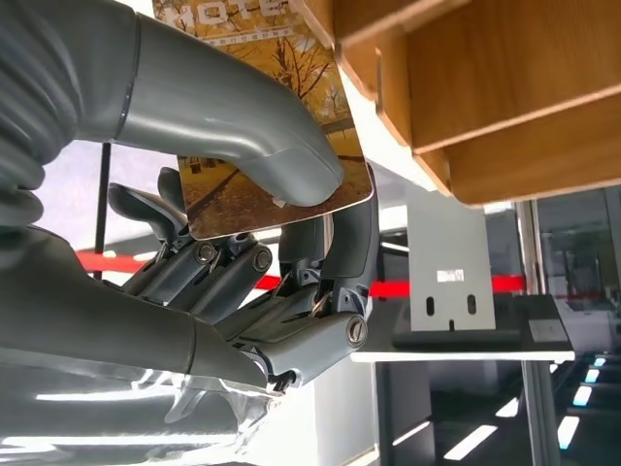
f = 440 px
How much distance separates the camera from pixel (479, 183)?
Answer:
172 millimeters
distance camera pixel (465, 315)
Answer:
983 millimeters
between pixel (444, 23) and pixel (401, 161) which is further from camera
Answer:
pixel (401, 161)
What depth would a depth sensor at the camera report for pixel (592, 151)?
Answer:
149 millimeters
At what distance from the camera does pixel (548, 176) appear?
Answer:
157 millimeters
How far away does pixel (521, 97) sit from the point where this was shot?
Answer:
139 millimeters
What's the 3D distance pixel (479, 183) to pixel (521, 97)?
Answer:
41 millimeters
